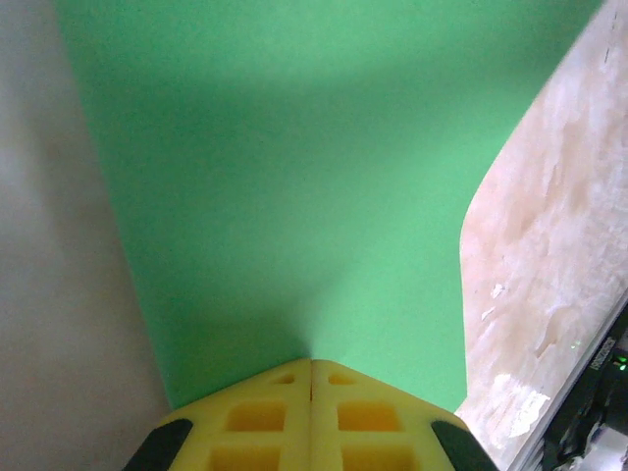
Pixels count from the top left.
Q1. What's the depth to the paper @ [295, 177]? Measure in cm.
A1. Its depth is about 7.7 centimeters.

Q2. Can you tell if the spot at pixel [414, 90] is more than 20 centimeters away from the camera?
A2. no

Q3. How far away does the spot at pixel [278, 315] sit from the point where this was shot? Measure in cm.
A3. The camera is 8.3 centimeters from the spot at pixel [278, 315].

